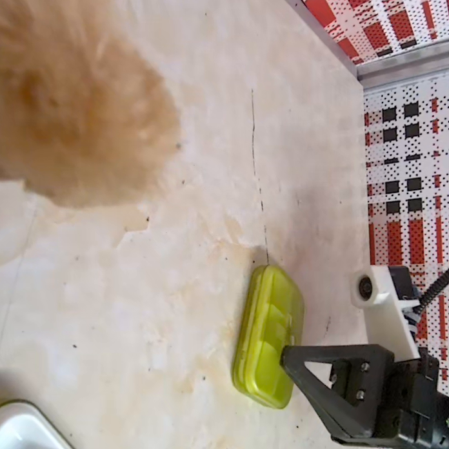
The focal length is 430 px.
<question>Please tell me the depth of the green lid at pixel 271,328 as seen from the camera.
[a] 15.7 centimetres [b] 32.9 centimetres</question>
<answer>b</answer>
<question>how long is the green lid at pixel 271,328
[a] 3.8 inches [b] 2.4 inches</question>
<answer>a</answer>
